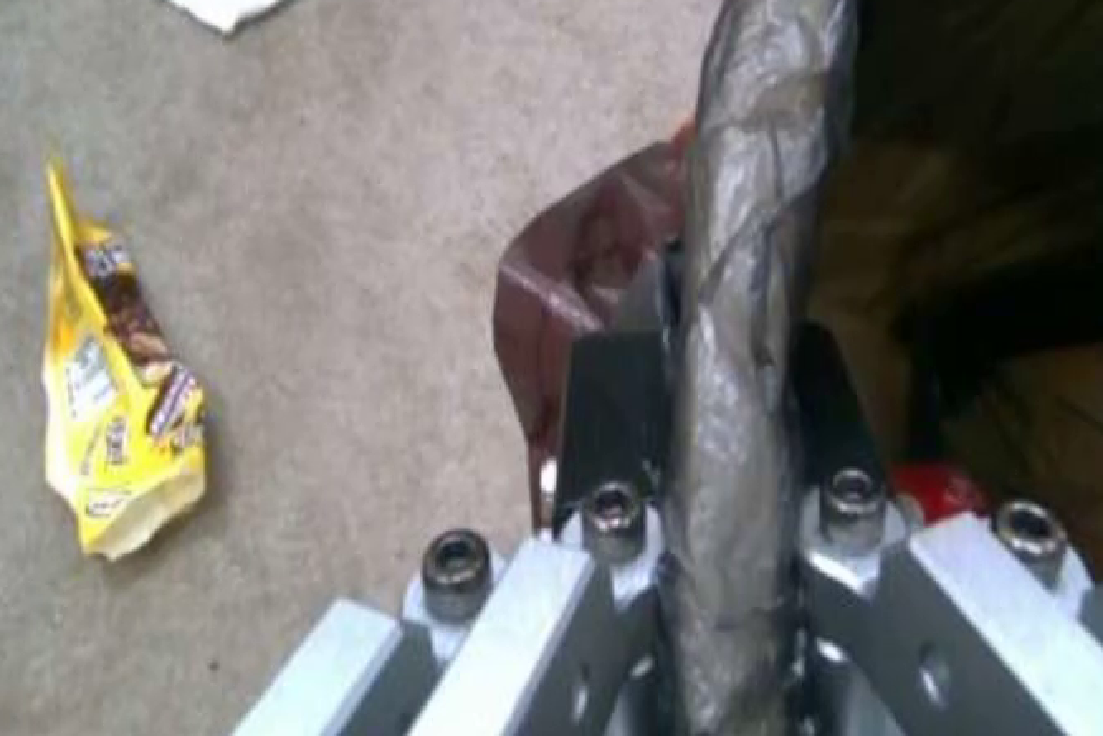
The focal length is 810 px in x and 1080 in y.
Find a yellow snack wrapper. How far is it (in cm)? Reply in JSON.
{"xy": [124, 406], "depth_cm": 42.9}
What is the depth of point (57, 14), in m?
0.623
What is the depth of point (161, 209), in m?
0.540
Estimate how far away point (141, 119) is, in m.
0.582
